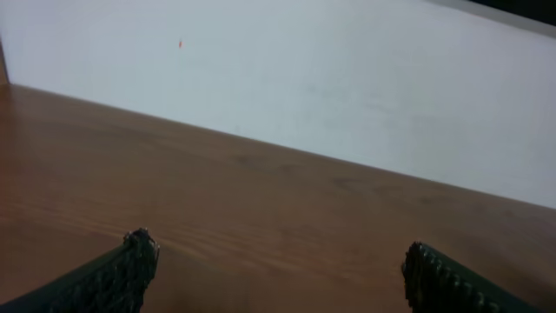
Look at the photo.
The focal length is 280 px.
Along the camera's viewing axis, the spot at pixel x=104, y=263 is seventy-eight millimetres out.
From the viewpoint of this photo, the spot at pixel x=169, y=184 is four hundred forty-three millimetres away.
The distance between the lens and the spot at pixel x=26, y=42 is five hundred sixty-four millimetres.
The photo places the spot at pixel x=159, y=35 at a depth of five hundred fifty-two millimetres.
In this image, the depth of the spot at pixel x=363, y=58 is roughly five hundred sixty-four millimetres.
